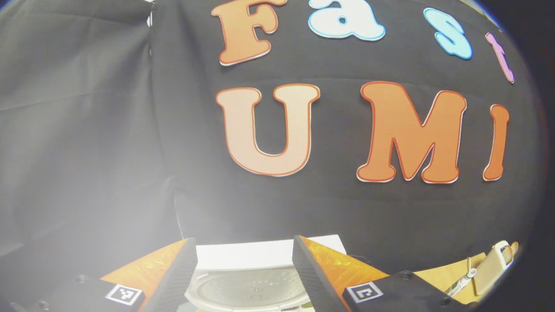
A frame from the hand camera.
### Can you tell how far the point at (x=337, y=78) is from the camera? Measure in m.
approx. 0.528 m

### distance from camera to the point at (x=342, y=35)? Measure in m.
approx. 0.491 m

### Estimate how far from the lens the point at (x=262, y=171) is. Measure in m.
approx. 0.668 m

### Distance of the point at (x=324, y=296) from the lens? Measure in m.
approx. 0.077 m

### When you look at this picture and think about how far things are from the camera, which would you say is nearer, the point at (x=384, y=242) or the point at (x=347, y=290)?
the point at (x=347, y=290)

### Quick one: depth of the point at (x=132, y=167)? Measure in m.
approx. 0.590 m

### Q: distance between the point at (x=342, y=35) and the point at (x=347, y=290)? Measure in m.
approx. 0.658 m

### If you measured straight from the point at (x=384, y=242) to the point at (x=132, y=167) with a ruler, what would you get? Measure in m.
approx. 0.944 m

